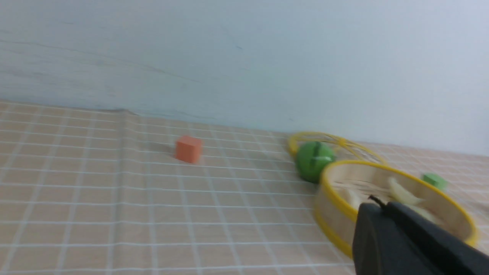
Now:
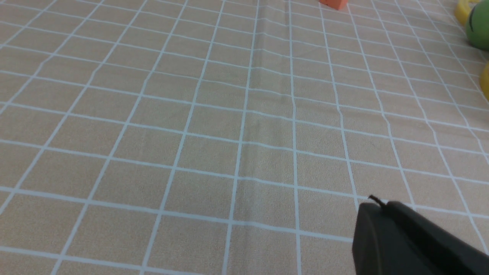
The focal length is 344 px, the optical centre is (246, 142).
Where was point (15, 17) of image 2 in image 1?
out of view
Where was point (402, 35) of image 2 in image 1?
[250, 180]
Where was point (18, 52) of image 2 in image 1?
out of view
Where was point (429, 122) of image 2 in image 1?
[277, 266]
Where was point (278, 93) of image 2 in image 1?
[139, 270]
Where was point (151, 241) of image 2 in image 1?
out of view
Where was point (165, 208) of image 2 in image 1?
out of view
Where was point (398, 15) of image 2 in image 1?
[245, 160]
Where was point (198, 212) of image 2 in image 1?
out of view
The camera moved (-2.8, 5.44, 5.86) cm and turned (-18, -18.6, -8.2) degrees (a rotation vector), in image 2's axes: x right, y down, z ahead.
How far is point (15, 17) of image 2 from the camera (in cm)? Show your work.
In image 1: out of view, so can't triangulate
Depth by eye ≈ 36.9 cm
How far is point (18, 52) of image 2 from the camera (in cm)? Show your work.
In image 1: out of view, so can't triangulate
Depth by eye ≈ 32.5 cm
